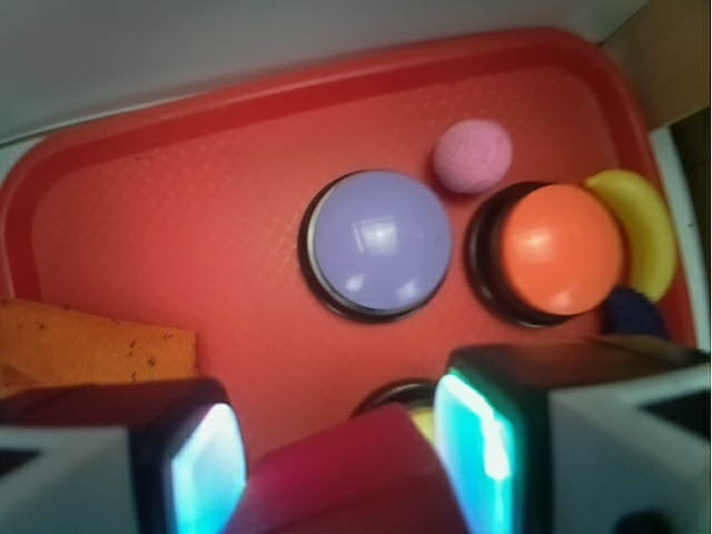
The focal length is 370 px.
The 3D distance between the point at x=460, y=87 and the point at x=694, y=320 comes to 8.5 in.
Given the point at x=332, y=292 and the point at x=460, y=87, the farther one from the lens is the point at x=460, y=87.
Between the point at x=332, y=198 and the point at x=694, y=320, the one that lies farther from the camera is the point at x=694, y=320.
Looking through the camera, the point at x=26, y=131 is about 8.4 in away.
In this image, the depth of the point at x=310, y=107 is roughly 8.6 in.
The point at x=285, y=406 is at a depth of 8.1 in.
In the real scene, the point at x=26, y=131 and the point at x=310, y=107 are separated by 7.2 in, point to point.
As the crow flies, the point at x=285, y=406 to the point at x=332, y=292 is 2.9 in.
